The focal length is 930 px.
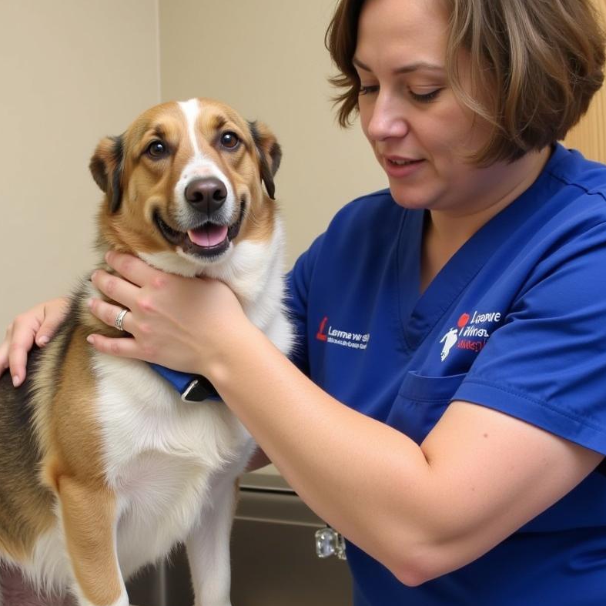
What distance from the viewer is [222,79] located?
7.64ft

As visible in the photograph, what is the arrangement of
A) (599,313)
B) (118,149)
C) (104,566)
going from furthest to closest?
(118,149)
(104,566)
(599,313)

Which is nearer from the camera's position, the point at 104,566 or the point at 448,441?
the point at 448,441

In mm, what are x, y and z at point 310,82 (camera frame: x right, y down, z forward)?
(17, -505, 2134)

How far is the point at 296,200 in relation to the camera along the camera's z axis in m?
2.18

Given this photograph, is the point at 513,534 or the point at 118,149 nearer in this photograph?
the point at 513,534

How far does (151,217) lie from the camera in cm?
122

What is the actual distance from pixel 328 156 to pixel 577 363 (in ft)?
4.15

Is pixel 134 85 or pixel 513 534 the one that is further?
pixel 134 85

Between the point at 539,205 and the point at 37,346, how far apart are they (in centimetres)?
77

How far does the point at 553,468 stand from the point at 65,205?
62.9 inches

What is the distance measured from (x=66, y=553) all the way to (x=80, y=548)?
2.2 inches

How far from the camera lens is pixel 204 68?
237 cm

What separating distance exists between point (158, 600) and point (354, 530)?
3.41 ft

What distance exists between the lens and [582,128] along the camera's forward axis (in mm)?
1691

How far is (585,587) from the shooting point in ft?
3.27

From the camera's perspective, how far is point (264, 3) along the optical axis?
2.22 m

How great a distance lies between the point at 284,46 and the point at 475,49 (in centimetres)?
120

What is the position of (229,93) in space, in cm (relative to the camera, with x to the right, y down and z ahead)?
(-18, -52, 232)

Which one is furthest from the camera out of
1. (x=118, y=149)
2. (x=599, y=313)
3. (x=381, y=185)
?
(x=381, y=185)

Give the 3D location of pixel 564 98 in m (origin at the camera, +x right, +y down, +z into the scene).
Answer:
(0.31, -0.24, 1.10)

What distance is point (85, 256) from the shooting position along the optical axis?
89.9 inches

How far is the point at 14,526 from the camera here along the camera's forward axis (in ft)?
4.19
